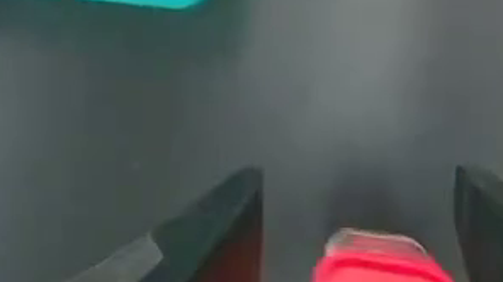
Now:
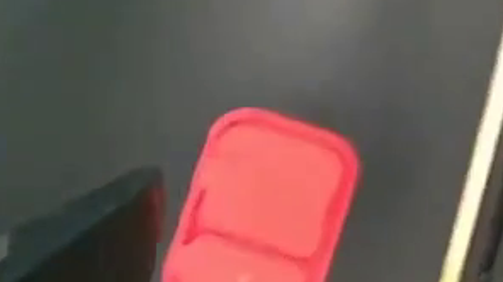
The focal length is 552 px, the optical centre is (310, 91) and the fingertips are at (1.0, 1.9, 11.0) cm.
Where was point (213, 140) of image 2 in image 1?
[321, 279]
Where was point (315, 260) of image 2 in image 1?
out of view
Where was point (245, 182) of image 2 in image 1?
out of view
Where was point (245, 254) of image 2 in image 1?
out of view
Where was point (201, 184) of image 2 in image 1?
out of view
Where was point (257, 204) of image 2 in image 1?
out of view
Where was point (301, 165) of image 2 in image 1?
out of view
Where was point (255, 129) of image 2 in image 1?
[359, 270]
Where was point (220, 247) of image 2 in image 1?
out of view
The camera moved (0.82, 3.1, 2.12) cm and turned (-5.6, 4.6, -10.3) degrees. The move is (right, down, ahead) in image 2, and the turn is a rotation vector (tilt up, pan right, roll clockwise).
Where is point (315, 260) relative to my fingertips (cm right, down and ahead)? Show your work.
Same point in image 1: out of view, so can't triangulate
Estimated depth ≈ 17.2 cm
Right of the camera = (x - centre x) · depth / focal length = (315 - 310) · 17.2 / 552 = 0.2 cm
Down from the camera = (y - centre y) · depth / focal length = (260 - 91) · 17.2 / 552 = 5.3 cm
From the fingertips = (right, down, depth) - fingertips = (0.2, 5.3, 17.2) - (1.0, 1.9, 11.0) = (-0.8, 3.4, 6.2) cm
Between the fingers? no
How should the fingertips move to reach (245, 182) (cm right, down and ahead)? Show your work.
Same point in image 1: out of view, so can't triangulate
Estimated depth ≈ 17.0 cm
Right of the camera = (x - centre x) · depth / focal length = (245 - 310) · 17.0 / 552 = -2.0 cm
Down from the camera = (y - centre y) · depth / focal length = (182 - 91) · 17.0 / 552 = 2.8 cm
From the fingertips = (right, down, depth) - fingertips = (-2.0, 2.8, 17.0) - (1.0, 1.9, 11.0) = (-3.0, 0.9, 6.0) cm
Between the fingers? no
